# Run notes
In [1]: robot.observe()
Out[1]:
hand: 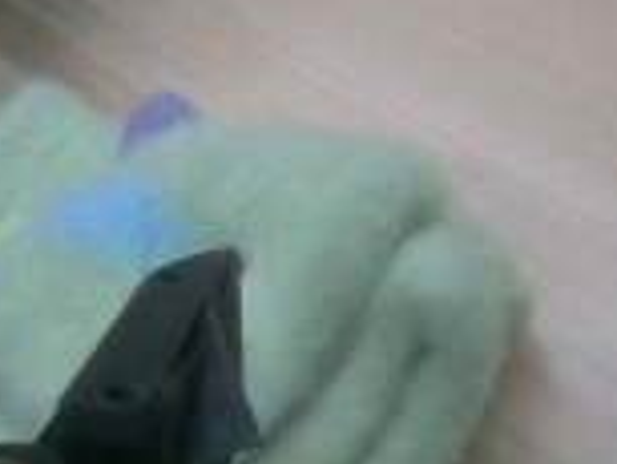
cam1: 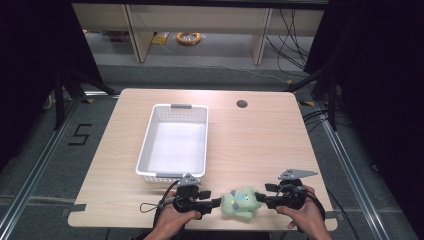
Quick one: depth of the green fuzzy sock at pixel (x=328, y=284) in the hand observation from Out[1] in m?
0.142

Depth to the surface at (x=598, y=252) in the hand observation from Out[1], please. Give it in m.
0.161

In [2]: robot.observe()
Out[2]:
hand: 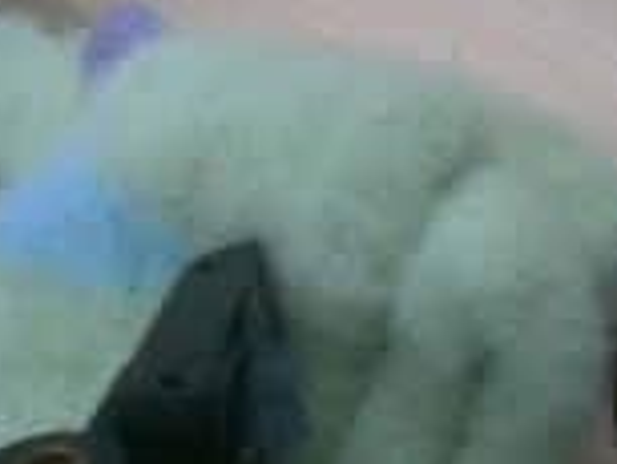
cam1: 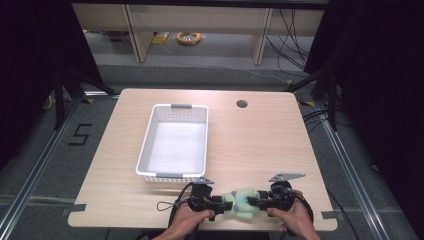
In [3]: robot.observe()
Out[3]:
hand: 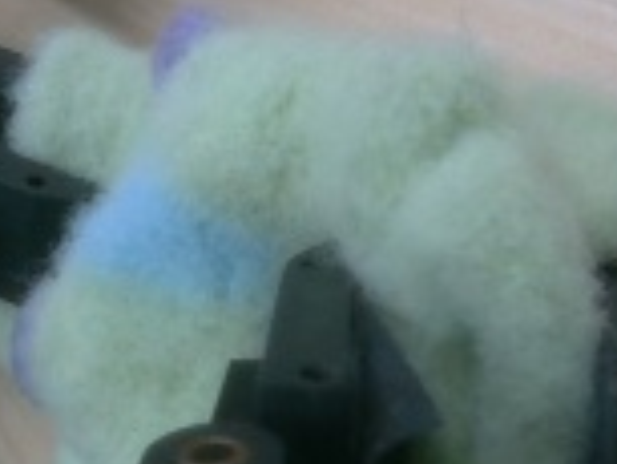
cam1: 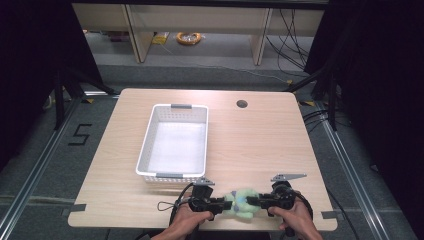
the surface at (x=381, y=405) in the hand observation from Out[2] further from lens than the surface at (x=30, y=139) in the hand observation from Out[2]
no

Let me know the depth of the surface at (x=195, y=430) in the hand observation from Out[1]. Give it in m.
0.083

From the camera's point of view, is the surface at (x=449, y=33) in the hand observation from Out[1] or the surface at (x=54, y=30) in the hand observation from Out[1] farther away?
surface at (x=54, y=30) in the hand observation from Out[1]

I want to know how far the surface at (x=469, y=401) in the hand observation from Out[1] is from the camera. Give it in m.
0.145

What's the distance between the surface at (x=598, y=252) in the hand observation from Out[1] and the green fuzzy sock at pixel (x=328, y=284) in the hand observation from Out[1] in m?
0.055

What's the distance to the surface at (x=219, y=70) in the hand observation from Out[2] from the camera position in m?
0.100

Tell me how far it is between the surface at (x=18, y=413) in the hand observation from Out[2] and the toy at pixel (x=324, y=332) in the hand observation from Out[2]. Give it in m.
0.036

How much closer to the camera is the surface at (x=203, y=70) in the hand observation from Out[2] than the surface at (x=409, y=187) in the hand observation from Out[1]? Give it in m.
0.050

